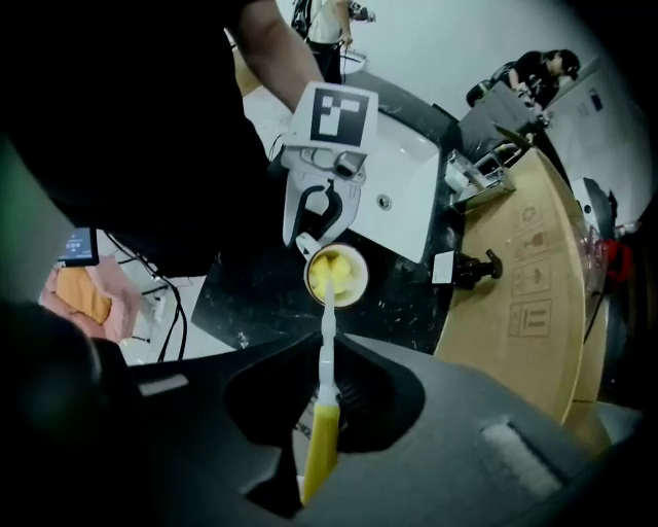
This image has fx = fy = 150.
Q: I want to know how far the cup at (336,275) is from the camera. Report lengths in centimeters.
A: 19.0 centimeters
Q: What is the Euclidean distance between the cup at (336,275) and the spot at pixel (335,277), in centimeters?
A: 0.3 centimeters
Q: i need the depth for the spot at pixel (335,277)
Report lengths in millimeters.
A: 190 millimeters
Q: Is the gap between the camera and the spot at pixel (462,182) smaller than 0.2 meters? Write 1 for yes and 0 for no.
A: 0
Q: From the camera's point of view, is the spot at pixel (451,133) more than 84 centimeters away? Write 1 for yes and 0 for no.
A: 0
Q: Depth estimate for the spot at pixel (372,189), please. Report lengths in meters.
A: 0.346 meters
